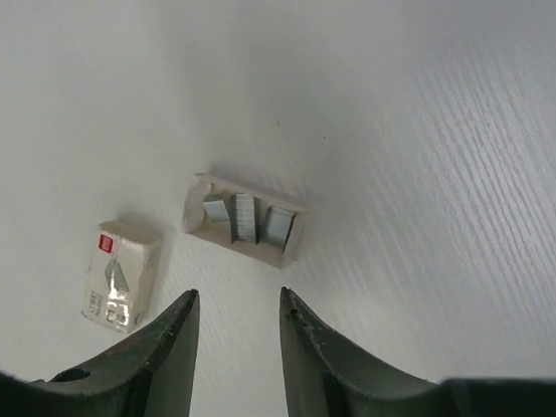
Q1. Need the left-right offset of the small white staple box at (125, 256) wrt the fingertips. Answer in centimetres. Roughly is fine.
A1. left: 6 centimetres

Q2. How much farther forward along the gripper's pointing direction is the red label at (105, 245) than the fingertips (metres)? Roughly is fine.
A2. 0.05 metres

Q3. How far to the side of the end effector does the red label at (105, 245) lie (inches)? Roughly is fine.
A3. left: 3 inches

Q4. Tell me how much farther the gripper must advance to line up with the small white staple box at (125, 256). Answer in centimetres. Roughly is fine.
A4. 4 centimetres

